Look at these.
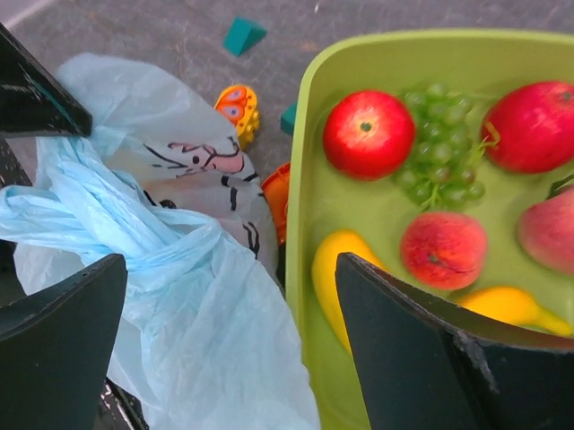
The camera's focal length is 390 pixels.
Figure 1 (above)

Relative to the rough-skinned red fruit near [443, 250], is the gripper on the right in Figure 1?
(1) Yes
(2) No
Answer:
2
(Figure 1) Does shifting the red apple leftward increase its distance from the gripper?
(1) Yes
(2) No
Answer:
2
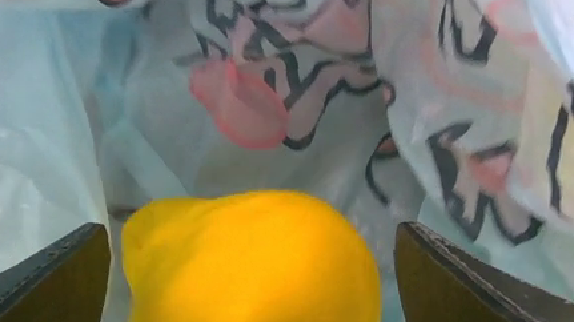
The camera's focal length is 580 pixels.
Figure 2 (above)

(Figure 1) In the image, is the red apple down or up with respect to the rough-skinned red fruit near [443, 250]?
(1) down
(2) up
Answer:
2
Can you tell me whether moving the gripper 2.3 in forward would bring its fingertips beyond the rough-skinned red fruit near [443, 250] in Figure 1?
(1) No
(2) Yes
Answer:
1
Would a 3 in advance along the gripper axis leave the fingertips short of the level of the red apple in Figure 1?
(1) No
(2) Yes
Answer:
2
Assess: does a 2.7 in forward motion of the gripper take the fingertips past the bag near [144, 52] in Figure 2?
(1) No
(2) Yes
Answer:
1
